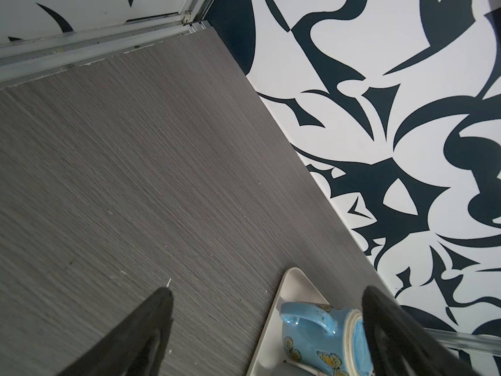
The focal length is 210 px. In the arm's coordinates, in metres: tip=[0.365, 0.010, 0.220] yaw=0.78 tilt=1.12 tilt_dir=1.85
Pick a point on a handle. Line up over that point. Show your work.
Handle: at (293, 311)
Going straight down, the gripper lands at: (133, 293)
Error right in the image ≈ 0.202 m
Error up in the image ≈ -0.024 m
Image right, in the arm's axes = (cos(yaw), sin(yaw)) = (cos(0.78), sin(0.78)) = (0.711, 0.703)
Image up, in the arm's axes = (-sin(yaw), cos(yaw)) = (-0.703, 0.711)
Move = error right × image right + error up × image up = 0.202 × (0.711, 0.703) + (-0.024) × (-0.703, 0.711) = (0.160, 0.125) m
Target = tip + move = (0.365, 0.010) + (0.160, 0.125) = (0.525, 0.135) m
Distance to move = √(0.160² + 0.125²) = 0.203 m
Already lined up (within 0.02 m)? 0.203 ≥ 0.02, so no
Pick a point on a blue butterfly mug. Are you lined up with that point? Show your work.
Blue butterfly mug: at (324, 342)
Going straight down, the gripper lands at: (133, 293)
Error right in the image ≈ 0.227 m
Error up in the image ≈ -0.059 m
Image right, in the arm's axes = (cos(yaw), sin(yaw)) = (cos(0.78), sin(0.78)) = (0.711, 0.703)
Image up, in the arm's axes = (-sin(yaw), cos(yaw)) = (-0.703, 0.711)
Move = error right × image right + error up × image up = 0.227 × (0.711, 0.703) + (-0.059) × (-0.703, 0.711) = (0.203, 0.118) m
Target = tip + move = (0.365, 0.010) + (0.203, 0.118) = (0.568, 0.128) m
Distance to move = √(0.203² + 0.118²) = 0.235 m
Lined up (within 0.02 m)? 0.235 ≥ 0.02, so no
